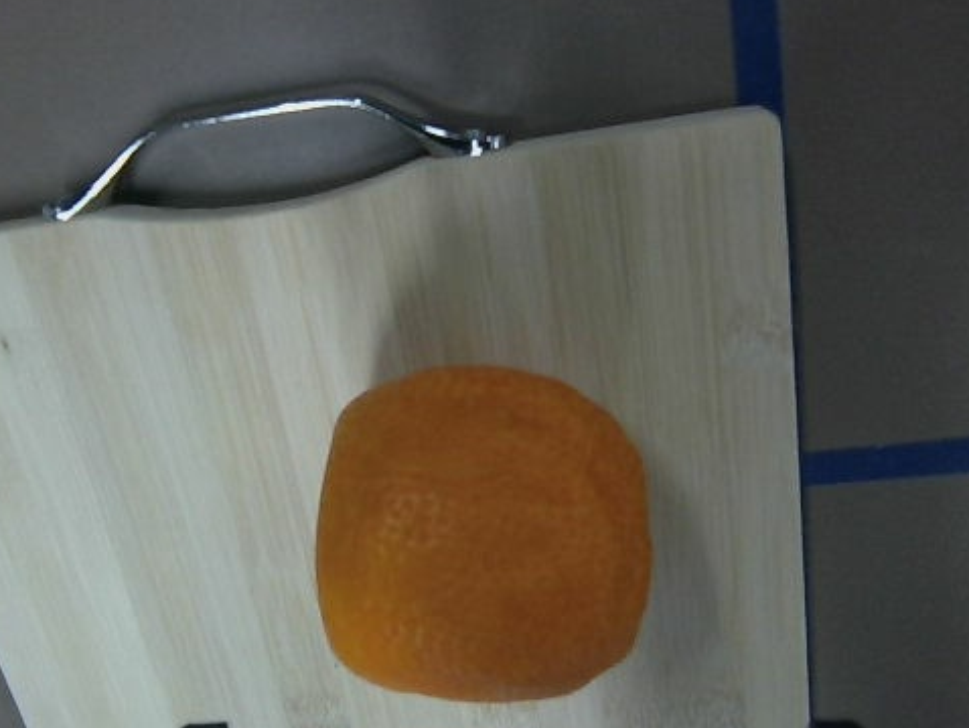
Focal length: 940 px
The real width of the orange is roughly seven centimetres.
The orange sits seventeen centimetres from the camera.
